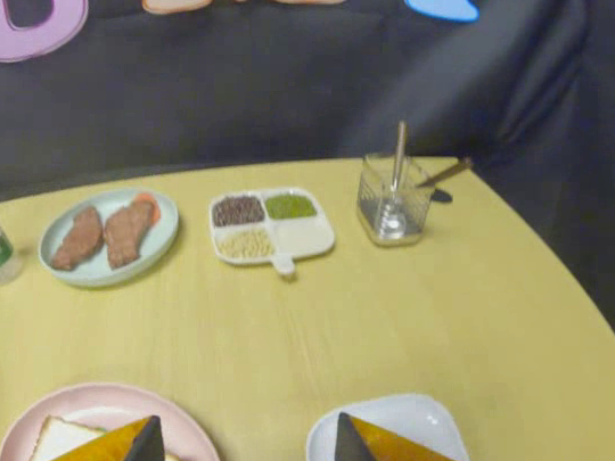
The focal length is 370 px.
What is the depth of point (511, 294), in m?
0.436
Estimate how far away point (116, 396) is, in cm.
30.8
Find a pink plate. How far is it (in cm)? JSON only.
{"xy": [97, 404], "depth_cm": 30.6}
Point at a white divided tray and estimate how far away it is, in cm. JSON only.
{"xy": [300, 237], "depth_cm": 49.9}
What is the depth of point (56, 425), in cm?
27.2
